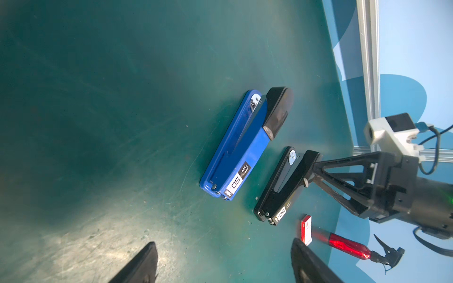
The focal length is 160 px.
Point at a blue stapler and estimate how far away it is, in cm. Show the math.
Location: (262, 114)
Endpoints: (227, 129), (264, 149)
Size in pixels = √((264 − 227)² + (149 − 129)²) = 42 px
True size ≈ 5.1 cm
Depth = focal length × true size / size in pixels = 160 × 5.1 / 42 = 19.4 cm
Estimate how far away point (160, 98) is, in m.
0.145
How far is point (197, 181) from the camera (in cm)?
18.2
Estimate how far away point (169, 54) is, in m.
0.146
